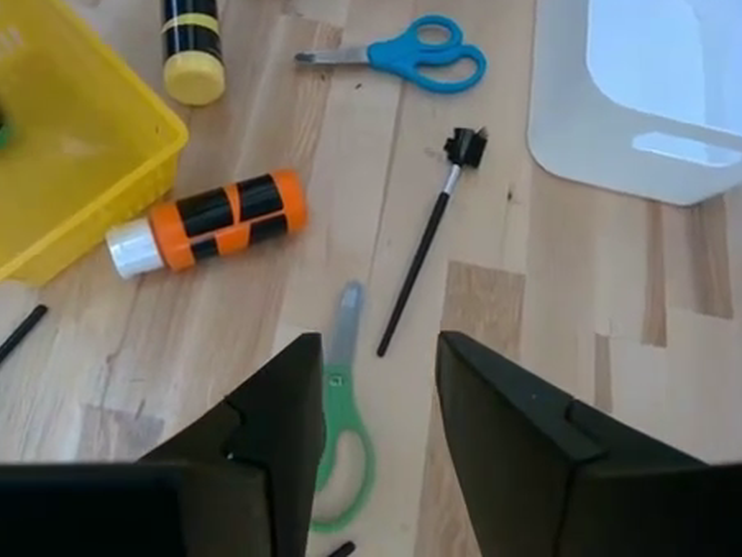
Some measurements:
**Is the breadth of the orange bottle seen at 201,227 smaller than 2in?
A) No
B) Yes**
B

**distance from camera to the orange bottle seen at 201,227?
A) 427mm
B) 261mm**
B

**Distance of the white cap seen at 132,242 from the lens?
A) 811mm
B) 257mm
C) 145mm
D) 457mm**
B

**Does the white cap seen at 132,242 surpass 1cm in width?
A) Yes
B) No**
A

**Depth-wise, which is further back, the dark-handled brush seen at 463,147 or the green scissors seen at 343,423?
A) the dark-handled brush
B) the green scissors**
A

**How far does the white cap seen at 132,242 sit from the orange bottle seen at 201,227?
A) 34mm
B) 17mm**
A

